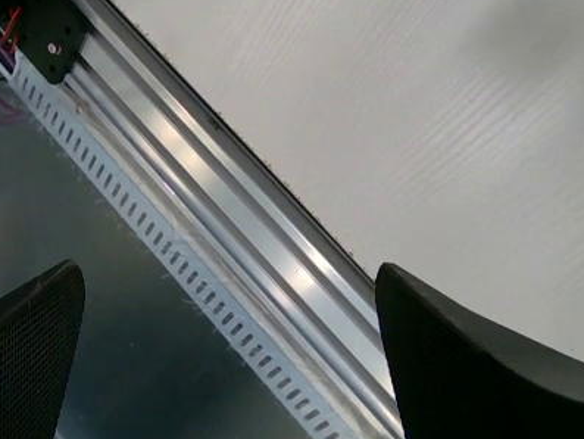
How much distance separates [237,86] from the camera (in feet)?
1.26

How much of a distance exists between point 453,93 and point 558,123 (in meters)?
0.05

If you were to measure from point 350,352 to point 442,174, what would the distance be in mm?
150

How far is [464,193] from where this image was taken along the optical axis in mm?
336

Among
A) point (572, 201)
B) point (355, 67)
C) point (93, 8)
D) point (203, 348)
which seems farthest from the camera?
point (203, 348)

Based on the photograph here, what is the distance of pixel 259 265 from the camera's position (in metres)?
0.43

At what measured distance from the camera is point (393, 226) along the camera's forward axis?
36.5 cm

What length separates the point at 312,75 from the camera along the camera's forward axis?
355 mm

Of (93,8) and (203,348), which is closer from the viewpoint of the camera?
(93,8)

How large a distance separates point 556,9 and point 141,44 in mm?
274

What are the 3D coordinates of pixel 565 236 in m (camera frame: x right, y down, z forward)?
(0.144, 0.009, 0.318)

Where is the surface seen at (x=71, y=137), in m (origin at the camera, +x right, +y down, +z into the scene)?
(-0.193, -0.071, 0.485)

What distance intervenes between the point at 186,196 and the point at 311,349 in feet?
0.49

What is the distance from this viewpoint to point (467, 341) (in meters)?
0.09

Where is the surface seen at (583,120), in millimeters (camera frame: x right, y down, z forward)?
(142, -49, 294)

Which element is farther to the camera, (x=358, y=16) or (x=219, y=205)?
(x=219, y=205)

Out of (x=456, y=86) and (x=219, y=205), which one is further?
(x=219, y=205)

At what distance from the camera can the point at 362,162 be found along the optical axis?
0.36m

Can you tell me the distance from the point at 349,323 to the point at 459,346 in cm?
32.1

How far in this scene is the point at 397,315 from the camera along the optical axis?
4.90 inches

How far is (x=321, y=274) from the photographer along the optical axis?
405 mm

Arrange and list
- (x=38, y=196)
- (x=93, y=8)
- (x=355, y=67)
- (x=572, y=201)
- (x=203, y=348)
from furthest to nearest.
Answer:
(x=38, y=196) > (x=203, y=348) > (x=93, y=8) > (x=355, y=67) > (x=572, y=201)

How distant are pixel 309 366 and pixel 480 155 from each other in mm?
205
